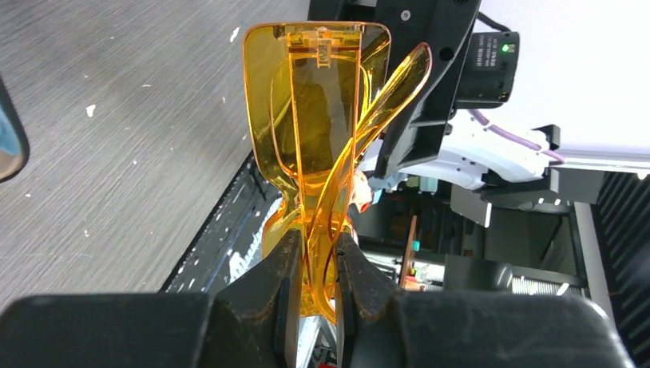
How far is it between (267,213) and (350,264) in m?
0.502

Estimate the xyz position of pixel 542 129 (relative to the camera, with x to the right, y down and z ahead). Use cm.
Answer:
(28.7, -7.2, 45.6)

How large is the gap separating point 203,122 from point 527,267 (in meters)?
4.820

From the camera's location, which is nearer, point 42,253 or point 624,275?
point 42,253

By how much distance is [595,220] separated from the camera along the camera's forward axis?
12.070 ft

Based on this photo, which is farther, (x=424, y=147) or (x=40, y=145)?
(x=40, y=145)

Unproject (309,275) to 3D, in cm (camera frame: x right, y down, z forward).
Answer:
(-0.6, 3.5, 13.1)

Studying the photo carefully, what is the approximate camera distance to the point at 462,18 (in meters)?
0.190

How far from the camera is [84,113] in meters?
0.283

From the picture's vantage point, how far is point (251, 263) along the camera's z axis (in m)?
0.557

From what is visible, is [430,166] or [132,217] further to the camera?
[430,166]

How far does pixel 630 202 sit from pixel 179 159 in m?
4.074

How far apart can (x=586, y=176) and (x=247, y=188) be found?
89.1 centimetres

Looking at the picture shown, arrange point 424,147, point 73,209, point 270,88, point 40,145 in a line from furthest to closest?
1. point 73,209
2. point 40,145
3. point 424,147
4. point 270,88

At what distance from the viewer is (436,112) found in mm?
214

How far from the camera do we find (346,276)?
0.088 meters

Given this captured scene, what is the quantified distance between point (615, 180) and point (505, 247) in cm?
147.7

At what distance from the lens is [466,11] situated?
19.0cm

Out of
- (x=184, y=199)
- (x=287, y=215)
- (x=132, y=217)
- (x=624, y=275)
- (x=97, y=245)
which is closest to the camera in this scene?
(x=287, y=215)

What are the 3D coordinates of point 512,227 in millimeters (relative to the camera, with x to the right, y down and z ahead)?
(2560, 602, 4718)

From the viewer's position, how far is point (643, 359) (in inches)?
108.09

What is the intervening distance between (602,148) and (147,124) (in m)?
0.901

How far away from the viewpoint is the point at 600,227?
3.562 meters
